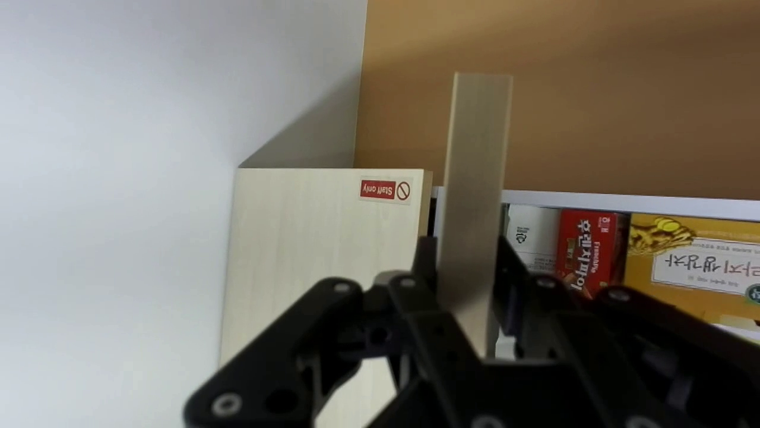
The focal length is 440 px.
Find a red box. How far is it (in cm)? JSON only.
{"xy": [592, 239], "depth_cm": 45.5}
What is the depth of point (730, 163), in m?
0.57
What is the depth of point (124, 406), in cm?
80.9
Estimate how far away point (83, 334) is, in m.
0.75
